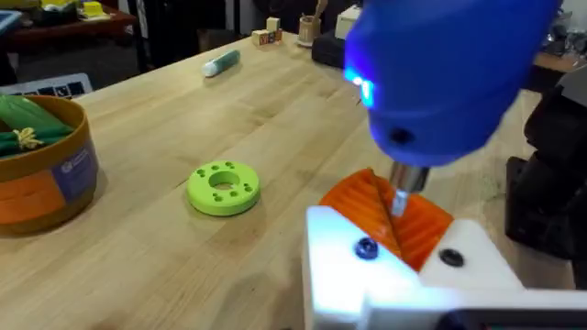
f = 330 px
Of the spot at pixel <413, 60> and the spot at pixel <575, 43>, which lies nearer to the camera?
Comparing the spot at pixel <413, 60> and the spot at pixel <575, 43>, the smaller distance from the camera belongs to the spot at pixel <413, 60>.
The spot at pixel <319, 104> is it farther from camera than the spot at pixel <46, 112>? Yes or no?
yes
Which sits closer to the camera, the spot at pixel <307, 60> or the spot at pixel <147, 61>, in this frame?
For the spot at pixel <307, 60> versus the spot at pixel <147, 61>, closer to the camera is the spot at pixel <307, 60>.
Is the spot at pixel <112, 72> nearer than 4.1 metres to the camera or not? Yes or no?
yes
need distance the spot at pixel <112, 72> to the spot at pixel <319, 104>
Measured in 3D, the distance from the spot at pixel <112, 72> to the spot at pixel <319, 104> is 2.807 metres.
